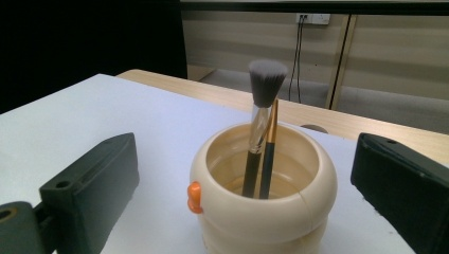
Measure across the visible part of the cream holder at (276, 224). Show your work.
Actual span: about 9.4 cm
Edges: (189, 188), (336, 188)
Span in the image = 336 - 189 = 147 px
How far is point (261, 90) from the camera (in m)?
0.157
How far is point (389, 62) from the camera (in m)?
1.175
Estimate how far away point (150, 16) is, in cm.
124.4
